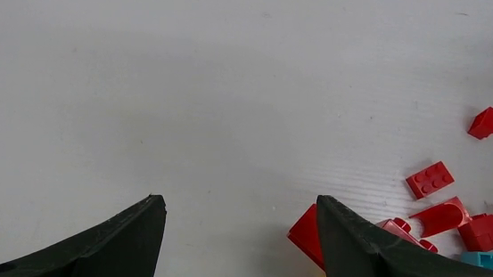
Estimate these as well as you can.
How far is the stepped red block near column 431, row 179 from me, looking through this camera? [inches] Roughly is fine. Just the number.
9
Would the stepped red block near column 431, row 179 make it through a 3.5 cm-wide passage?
Yep
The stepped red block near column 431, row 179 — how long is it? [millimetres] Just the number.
25
